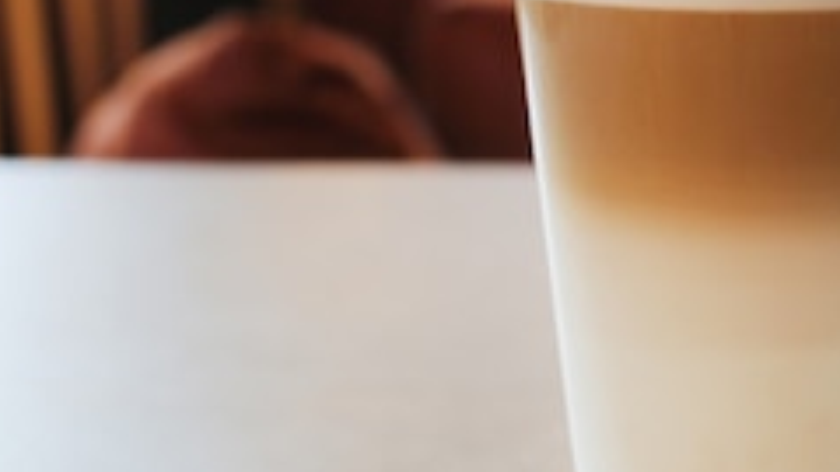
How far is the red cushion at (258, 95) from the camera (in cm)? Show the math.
Opposite edges: (74, 139), (435, 139)
Actual size ≈ 23.0 cm
Apparent size = 435 - 74 = 361 px
Focal length ≈ 2470 px
Distance from the camera = focal length × actual size / apparent size = 2470 × 23.0 / 361 = 157.4 cm
